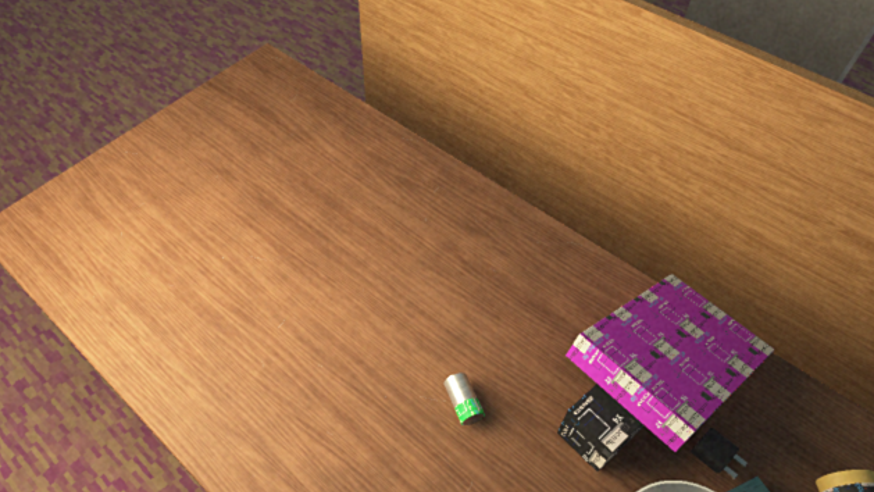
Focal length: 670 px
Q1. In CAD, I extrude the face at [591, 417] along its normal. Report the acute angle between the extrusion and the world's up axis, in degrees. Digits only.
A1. 1

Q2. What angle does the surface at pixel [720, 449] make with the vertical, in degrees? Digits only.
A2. 90

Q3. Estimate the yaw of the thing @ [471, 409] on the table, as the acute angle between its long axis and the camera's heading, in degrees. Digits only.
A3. 25

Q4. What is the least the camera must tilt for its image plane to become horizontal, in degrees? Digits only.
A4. 37

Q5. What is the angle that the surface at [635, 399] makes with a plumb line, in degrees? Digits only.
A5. 22

